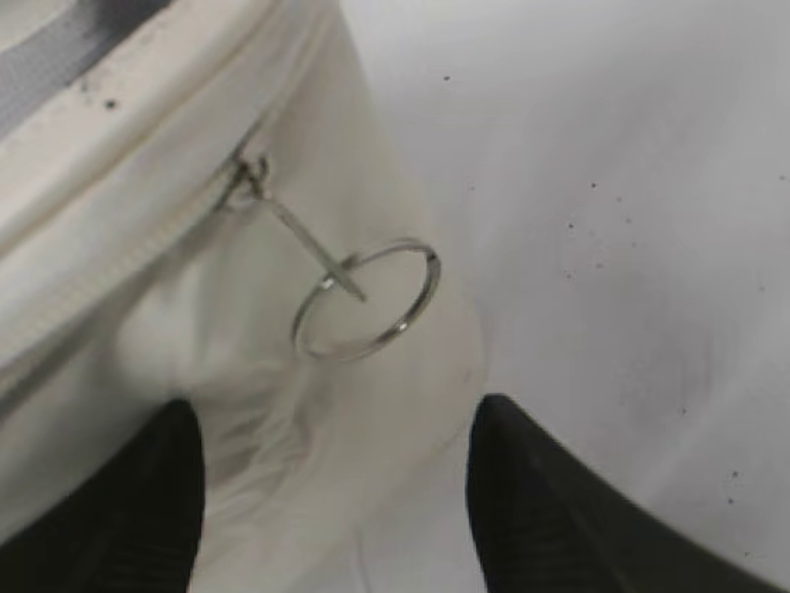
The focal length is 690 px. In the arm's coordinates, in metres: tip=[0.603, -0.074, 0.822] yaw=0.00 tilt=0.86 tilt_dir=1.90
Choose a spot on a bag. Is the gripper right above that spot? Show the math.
Bag: pixel (152, 203)
Going straight down, the gripper lands at: (432, 502)
Gap right in the picture ~ -0.001 m
Gap up in the picture ~ 0.020 m
Picture right, in the arm's axes = (cos(yaw), sin(yaw)) = (cos(0.00), sin(0.00)) = (1.000, 0.000)
Picture up, in the arm's axes = (-sin(yaw), cos(yaw)) = (0.000, 1.000)
Move = gap right * picture right + gap up * picture up = -0.001 * (1.000, 0.000) + 0.020 * (0.000, 1.000) = (-0.001, 0.020) m
Goal = tip + move = (0.603, -0.074) + (-0.001, 0.020) = (0.602, -0.054) m
Length of the move = sqrt((-0.001)**2 + 0.020**2) = 0.02002 m
Lined up (within 0.02 m)? 0.02002 >= 0.02, so no
